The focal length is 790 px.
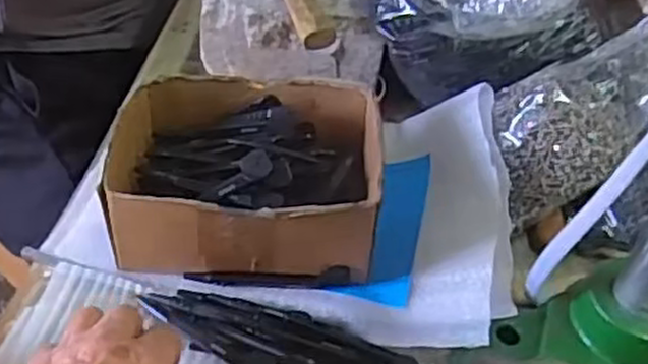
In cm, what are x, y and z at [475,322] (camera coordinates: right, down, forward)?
(8.4, 7.8, 44.5)

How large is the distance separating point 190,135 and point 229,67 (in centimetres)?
8.9

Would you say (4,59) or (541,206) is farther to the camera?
(4,59)

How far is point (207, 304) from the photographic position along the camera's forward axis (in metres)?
0.458

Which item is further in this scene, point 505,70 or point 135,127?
point 505,70

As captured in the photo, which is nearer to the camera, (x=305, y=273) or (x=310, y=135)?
(x=305, y=273)

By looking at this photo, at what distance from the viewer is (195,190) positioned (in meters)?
0.476

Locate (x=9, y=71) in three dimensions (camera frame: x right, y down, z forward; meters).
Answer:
(-0.283, -0.099, 0.694)

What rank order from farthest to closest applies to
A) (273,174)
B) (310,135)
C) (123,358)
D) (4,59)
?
1. (4,59)
2. (310,135)
3. (273,174)
4. (123,358)

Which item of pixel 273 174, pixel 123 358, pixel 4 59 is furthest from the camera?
pixel 4 59

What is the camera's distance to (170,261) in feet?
1.546

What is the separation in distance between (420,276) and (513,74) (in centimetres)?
17.3

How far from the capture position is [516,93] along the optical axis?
534 millimetres

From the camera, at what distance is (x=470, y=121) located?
0.525 m

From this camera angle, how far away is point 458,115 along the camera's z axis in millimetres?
537

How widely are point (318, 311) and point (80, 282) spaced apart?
0.144 meters

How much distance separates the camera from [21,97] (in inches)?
27.50

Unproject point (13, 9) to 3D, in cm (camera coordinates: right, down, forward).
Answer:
(-27.8, -15.5, 69.0)

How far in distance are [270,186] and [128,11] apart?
1.244 feet

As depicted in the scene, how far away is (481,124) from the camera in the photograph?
1.694ft

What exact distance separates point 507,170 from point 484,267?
7.7 cm

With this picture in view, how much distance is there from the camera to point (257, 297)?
471mm

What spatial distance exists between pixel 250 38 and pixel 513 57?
19.0 centimetres
